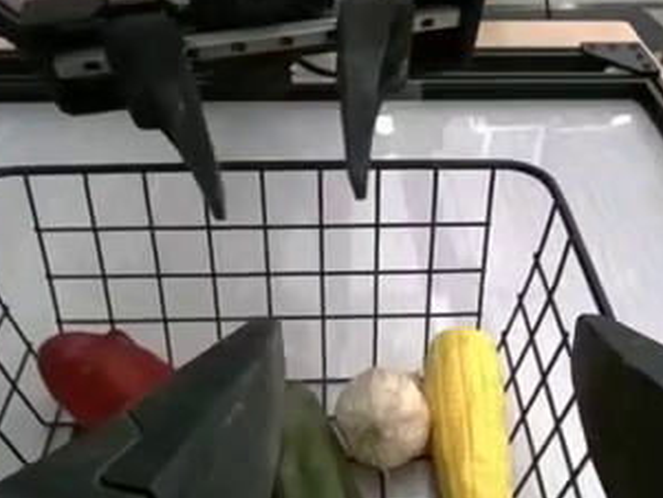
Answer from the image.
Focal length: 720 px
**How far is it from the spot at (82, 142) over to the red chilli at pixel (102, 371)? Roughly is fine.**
0.31 metres

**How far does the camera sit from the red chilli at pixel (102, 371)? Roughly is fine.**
0.34 metres

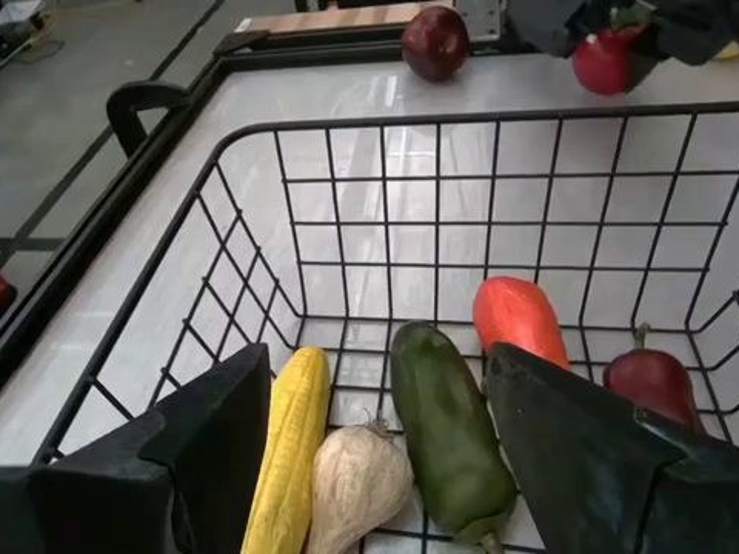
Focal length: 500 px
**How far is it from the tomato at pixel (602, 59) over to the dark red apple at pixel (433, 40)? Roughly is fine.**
0.17 metres

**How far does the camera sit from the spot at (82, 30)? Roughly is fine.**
3.32 metres

